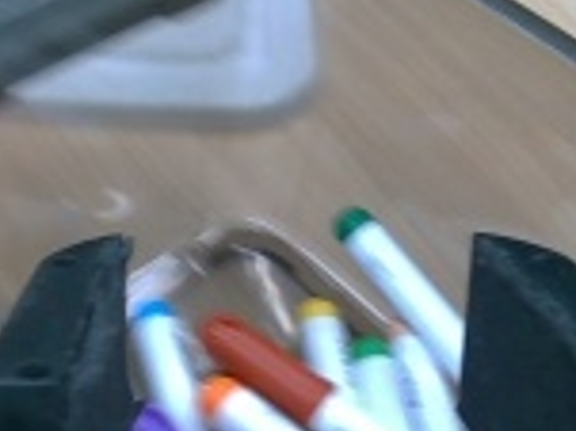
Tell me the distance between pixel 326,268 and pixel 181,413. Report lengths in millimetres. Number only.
90
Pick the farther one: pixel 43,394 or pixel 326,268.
pixel 326,268
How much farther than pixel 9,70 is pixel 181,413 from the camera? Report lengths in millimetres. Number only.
45
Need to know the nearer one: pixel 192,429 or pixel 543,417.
pixel 543,417
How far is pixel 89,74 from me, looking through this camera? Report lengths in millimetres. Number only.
234
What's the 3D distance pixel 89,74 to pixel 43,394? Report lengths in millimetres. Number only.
179
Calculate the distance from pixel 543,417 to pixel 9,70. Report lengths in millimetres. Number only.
170
